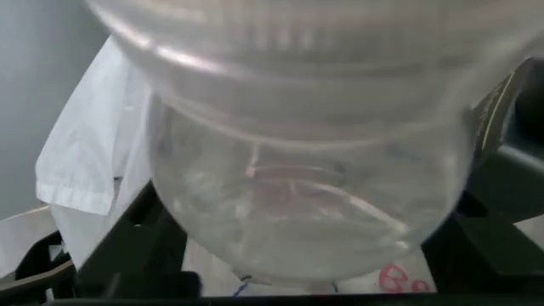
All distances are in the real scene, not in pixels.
The vector from the point at (25, 272) to the point at (35, 269) has a length of 0.8 inches.
Comparing the point at (55, 252) with the point at (40, 280), the nearer to the camera is the point at (40, 280).
The point at (25, 272) has a depth from the camera of 25.4 inches.
From the lens, the point at (35, 269) is about 26.1 inches away.
